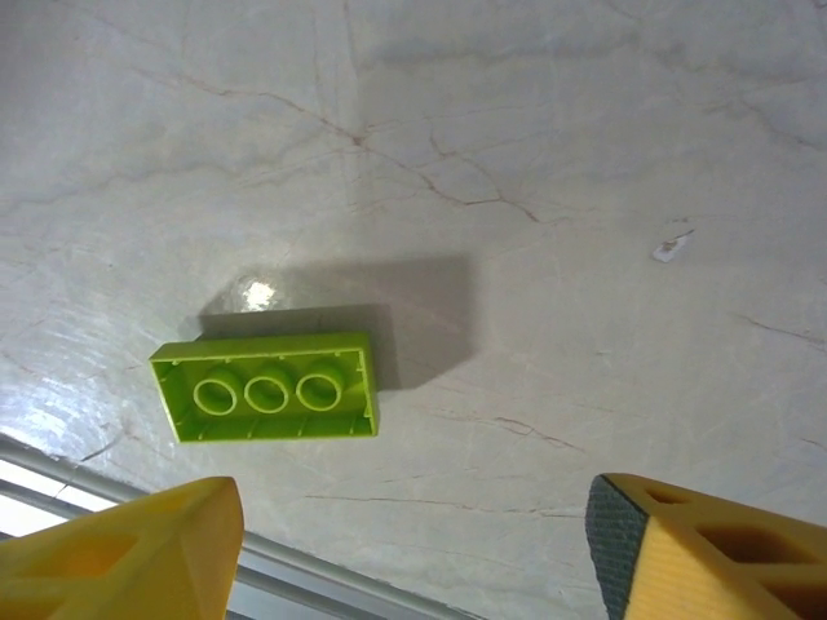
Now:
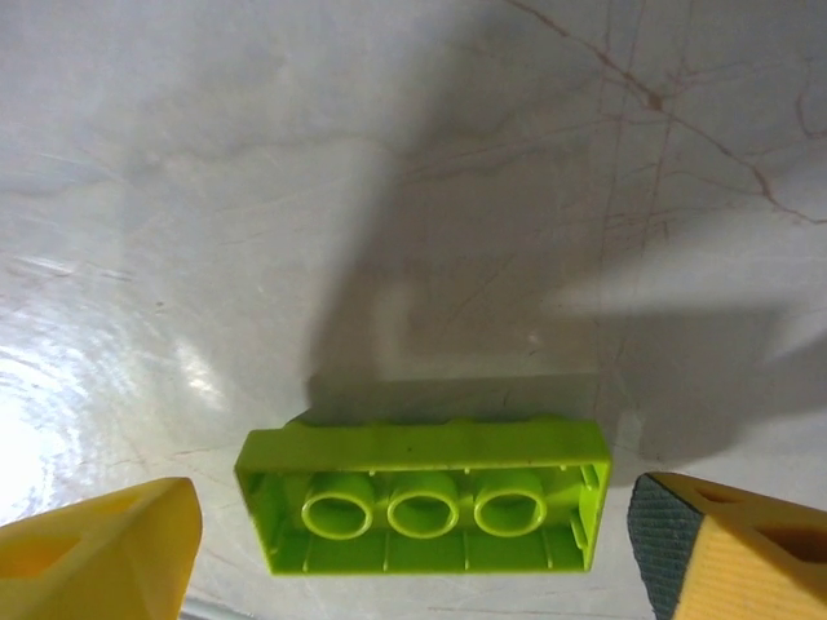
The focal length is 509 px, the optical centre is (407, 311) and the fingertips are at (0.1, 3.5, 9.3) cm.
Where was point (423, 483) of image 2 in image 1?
[264, 371]
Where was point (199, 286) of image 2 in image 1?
[132, 253]
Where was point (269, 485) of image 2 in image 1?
[172, 376]
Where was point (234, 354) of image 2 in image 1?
[154, 295]
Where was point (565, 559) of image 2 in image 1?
[360, 427]
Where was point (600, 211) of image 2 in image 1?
[344, 201]
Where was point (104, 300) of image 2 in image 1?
[79, 264]
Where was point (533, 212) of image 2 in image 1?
[307, 203]
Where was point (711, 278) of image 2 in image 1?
[418, 238]
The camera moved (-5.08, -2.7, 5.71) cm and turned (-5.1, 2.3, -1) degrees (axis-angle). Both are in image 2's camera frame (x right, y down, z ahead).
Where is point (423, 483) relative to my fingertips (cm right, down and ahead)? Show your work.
Same point in image 1: (264, 371)
Lens distortion: small
Corrected for the turn = (264, 371) rotated by (5.1, -2.3, 1) degrees = (242, 323)
Parallax in x = 242 - 423 = -181 px
Pixels from centre = 242 - 407 = -165 px
Depth = (focal length * move right - pixels from centre * move ahead) / parallax = (509 * (-5.08) - (-165) * 5.71) / (-181) = (-2585.72 - (-942.15)) / (-181) = -1643.57 / (-181) = 9.1 cm
Right of the camera = (x - centre x) * depth / focal length = (423 - 407) * 9.1 / 509 = 0.3 cm
Down from the camera = (y - centre y) * depth / focal length = (483 - 311) * 9.1 / 509 = 3.1 cm
Offset = (right, down, depth) - fingertips = (0.3, 3.1, 9.1) - (0.1, 3.5, 9.3) = (0.2, -0.4, -0.2) cm
Between the fingers? yes
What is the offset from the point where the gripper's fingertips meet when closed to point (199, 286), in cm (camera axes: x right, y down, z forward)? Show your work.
Same point in image 1: (132, 253)
Lens distortion: small
Corrected for the turn = (132, 253) rotated by (5.1, -2.3, 1) degrees = (102, 199)
Parallax in x = 102 - 199 = -97 px
Pixels from centre = 102 - 407 = -305 px
Depth = (focal length * move right - pixels from centre * move ahead) / parallax = (509 * (-5.08) - (-305) * 5.71) / (-97) = (-2585.72 - (-1741.55)) / (-97) = -844.17 / (-97) = 8.7 cm
Right of the camera = (x - centre x) * depth / focal length = (199 - 407) * 8.7 / 509 = -3.6 cm
Down from the camera = (y - centre y) * depth / focal length = (286 - 311) * 8.7 / 509 = -0.4 cm
Offset = (right, down, depth) - fingertips = (-3.6, -0.4, 8.7) - (0.1, 3.5, 9.3) = (-3.7, -3.9, -0.6) cm
Between the fingers? no
